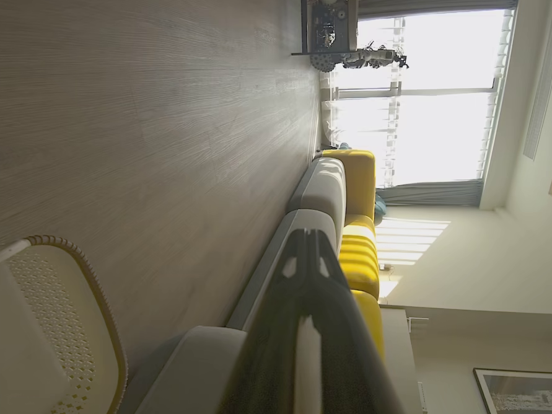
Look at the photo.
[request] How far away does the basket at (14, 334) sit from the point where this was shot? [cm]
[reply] 42.4 cm
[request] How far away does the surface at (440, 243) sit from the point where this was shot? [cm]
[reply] 322.5 cm
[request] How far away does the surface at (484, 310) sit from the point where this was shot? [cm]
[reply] 228.2 cm
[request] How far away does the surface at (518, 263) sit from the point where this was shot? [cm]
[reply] 281.8 cm
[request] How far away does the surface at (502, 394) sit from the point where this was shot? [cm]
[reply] 193.1 cm
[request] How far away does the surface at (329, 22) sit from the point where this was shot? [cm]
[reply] 309.8 cm
